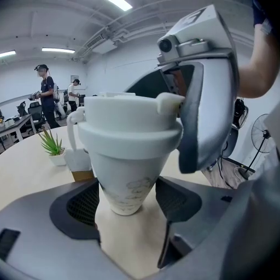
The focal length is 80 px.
Of point x=64, y=169 and the bottle at x=129, y=174, the one farther from the camera is point x=64, y=169.
Of point x=129, y=79 and point x=94, y=182, the one farther from the camera is point x=129, y=79.
Of point x=110, y=84 and point x=96, y=201, the one farther from the camera is point x=110, y=84.
Point x=106, y=72 sits two hundred forty-eight centimetres from the camera.
The scene depth at point x=107, y=68 is two hundred thirty-nine centimetres.
